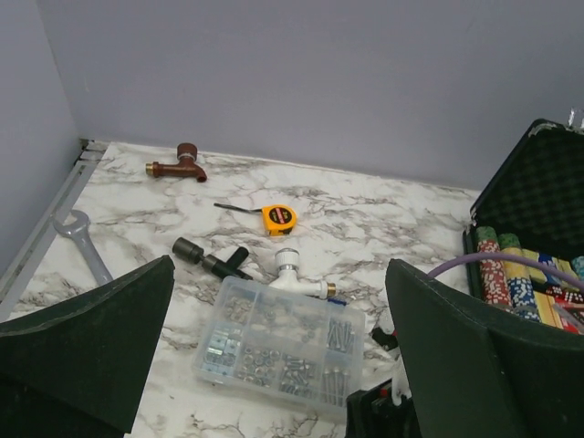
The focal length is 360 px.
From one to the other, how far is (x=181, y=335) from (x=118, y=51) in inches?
18.62

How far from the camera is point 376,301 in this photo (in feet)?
1.830

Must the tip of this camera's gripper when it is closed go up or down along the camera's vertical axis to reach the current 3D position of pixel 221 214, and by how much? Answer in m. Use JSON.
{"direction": "up", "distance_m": 0.034}

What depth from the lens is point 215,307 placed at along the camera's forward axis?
45.5cm

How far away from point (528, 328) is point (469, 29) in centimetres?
62.9

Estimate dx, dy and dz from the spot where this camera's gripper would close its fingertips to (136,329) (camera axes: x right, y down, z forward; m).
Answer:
(-0.045, 0.016, -0.033)

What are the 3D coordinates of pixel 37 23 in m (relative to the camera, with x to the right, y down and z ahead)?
(-0.394, -0.307, 0.544)

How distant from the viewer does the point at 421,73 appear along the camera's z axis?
0.616 metres

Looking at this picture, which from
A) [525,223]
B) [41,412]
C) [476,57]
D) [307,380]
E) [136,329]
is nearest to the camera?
[41,412]

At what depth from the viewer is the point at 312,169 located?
754 millimetres

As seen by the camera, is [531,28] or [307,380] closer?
[307,380]

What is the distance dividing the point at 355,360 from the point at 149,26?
58.6 centimetres

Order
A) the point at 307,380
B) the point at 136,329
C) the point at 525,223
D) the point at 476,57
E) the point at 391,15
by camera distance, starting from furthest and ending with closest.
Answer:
the point at 525,223 → the point at 476,57 → the point at 391,15 → the point at 307,380 → the point at 136,329

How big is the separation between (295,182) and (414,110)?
26.4 centimetres

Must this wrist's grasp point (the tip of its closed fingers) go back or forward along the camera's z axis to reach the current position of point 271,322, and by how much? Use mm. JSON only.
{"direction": "forward", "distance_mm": 312}

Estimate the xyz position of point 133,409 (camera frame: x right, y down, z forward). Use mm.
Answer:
(-52, 61, 115)

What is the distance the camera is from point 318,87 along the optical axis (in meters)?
0.637

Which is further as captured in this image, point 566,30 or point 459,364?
point 566,30

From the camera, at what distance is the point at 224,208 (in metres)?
0.635

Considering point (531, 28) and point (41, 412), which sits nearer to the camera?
point (41, 412)

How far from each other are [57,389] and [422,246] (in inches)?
25.42

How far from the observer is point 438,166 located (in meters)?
0.767

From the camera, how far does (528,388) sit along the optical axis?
6.1 cm

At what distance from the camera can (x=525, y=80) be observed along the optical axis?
62.5 centimetres

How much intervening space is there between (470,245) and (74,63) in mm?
764

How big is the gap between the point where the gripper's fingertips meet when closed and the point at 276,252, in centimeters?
40.5

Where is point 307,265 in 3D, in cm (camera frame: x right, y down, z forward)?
(2.1, 6.9, 58.1)
